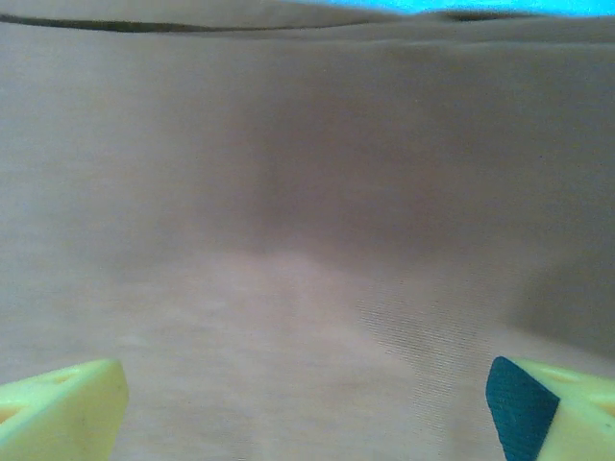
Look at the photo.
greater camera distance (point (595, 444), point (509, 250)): point (509, 250)
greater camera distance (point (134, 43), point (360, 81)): point (134, 43)
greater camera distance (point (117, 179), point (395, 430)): point (117, 179)
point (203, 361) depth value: 18.2 centimeters
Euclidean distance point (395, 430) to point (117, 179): 17.0 centimeters
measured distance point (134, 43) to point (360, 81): 10.5 centimeters
